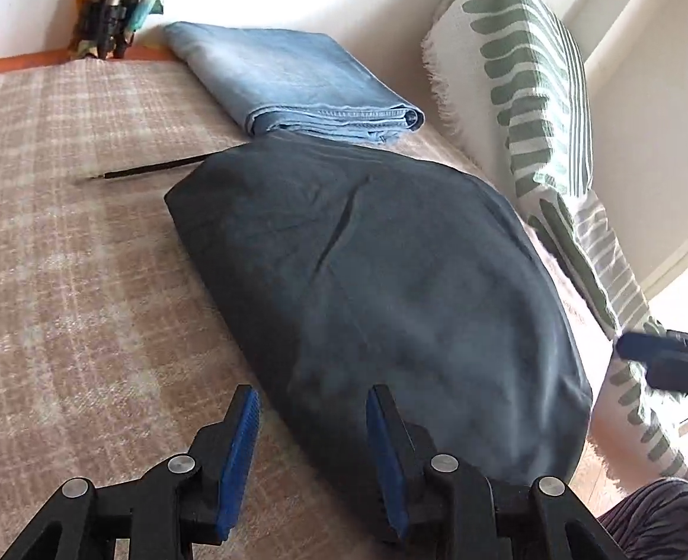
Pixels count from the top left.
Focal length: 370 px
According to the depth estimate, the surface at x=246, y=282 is 16.7 cm from the camera.
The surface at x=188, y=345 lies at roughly 16.0 cm from the camera.
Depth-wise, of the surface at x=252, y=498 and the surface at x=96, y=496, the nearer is the surface at x=96, y=496.
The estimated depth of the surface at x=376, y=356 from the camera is 16.6 cm.
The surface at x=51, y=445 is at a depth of 10.0 cm.
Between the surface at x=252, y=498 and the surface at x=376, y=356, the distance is 8.6 cm.
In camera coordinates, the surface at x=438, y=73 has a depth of 56.2 cm.
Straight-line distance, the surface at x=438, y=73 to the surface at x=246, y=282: 58.4 cm.
